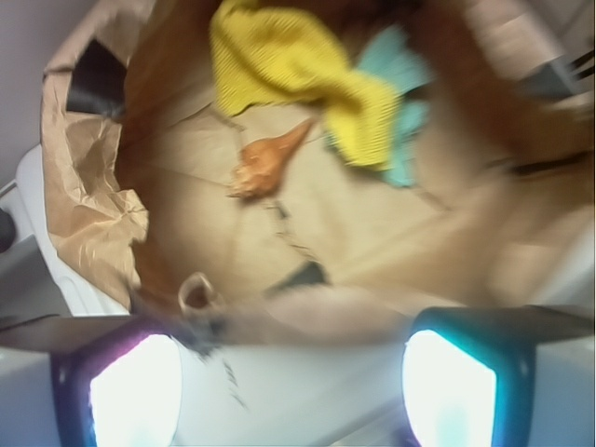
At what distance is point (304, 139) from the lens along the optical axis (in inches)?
8.87

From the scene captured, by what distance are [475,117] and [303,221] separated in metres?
0.142

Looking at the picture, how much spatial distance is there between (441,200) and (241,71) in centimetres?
16.8

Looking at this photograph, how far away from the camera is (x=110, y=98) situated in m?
0.156

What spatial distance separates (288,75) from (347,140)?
62 millimetres

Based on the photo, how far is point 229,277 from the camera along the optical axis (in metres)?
0.217

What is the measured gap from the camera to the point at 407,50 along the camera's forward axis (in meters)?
0.200

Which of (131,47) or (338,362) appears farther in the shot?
(338,362)

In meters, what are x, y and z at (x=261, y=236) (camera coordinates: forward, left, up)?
(0.218, 0.016, -0.006)

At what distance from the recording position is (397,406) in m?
0.203

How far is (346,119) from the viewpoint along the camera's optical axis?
0.670ft

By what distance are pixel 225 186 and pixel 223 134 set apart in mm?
40

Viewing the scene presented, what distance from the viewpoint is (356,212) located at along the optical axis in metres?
0.216

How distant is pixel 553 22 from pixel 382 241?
0.802 ft

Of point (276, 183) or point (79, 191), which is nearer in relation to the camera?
point (79, 191)

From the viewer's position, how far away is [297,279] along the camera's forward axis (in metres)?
0.214

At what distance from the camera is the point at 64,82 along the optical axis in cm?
13.8

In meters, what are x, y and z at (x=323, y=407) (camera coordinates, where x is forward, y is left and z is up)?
(0.207, -0.028, -0.123)

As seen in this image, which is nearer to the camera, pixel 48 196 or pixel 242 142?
pixel 48 196

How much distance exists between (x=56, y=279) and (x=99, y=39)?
0.178m

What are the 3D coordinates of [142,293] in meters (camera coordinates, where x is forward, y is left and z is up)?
(0.109, 0.051, -0.024)
